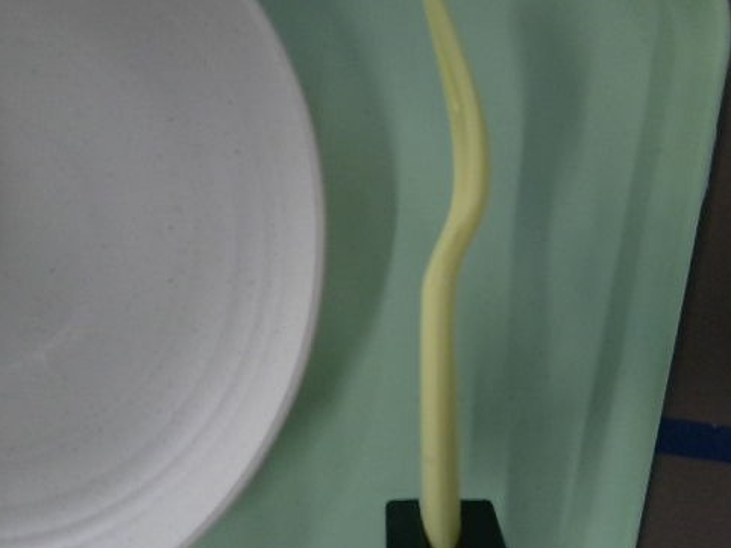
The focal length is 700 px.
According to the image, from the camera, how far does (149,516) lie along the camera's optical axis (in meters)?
0.179

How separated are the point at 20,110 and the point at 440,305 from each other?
0.125m

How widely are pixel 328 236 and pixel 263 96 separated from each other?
0.040 m

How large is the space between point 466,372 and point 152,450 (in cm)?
8.7

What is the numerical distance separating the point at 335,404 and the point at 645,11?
132mm

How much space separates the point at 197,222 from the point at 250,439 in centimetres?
6.0

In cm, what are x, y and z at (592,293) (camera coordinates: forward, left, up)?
(18.6, -6.0, -0.5)

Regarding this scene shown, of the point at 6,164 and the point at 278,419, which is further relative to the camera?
the point at 6,164

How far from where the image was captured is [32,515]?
0.191m

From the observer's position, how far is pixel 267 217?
0.184 meters

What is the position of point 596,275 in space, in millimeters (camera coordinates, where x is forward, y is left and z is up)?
(186, -62, 0)

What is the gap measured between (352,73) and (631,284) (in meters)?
0.093

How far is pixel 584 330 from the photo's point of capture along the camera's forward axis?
18.6 cm

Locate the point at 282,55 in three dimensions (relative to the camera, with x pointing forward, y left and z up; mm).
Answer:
(163, 19, 50)

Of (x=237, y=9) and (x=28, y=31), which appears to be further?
(x=28, y=31)

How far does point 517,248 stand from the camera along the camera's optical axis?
0.187 m

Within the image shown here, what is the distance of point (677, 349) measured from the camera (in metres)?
0.185

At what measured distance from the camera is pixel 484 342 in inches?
7.39

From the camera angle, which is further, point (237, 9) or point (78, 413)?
point (78, 413)

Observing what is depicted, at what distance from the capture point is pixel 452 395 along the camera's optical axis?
153 mm

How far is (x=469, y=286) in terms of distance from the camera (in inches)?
7.40
